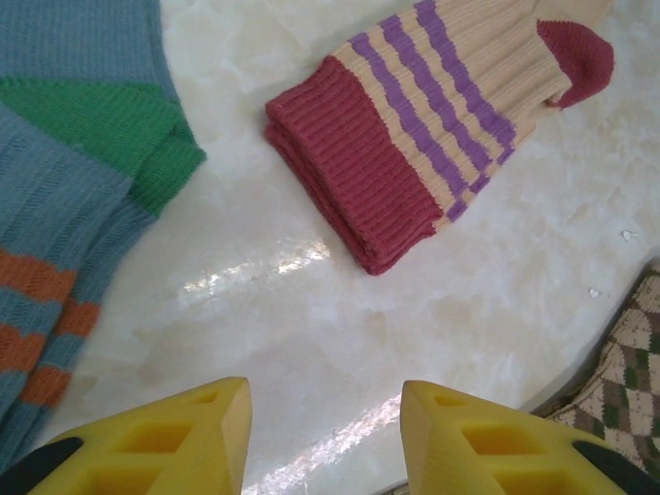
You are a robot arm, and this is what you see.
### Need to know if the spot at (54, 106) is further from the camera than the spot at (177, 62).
No

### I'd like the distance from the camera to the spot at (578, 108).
The estimated depth of the spot at (578, 108) from the camera is 24.3 centimetres.

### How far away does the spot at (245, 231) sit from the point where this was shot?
The spot at (245, 231) appears at a camera distance of 14.9 centimetres.

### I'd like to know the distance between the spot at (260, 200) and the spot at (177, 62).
distance from the spot at (260, 200) to the spot at (177, 62) is roughly 5.7 centimetres

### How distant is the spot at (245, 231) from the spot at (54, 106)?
The distance of the spot at (54, 106) from the spot at (245, 231) is about 6.9 centimetres.

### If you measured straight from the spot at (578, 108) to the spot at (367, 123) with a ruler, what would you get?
Taking depth into account, the spot at (578, 108) and the spot at (367, 123) are 16.3 centimetres apart.

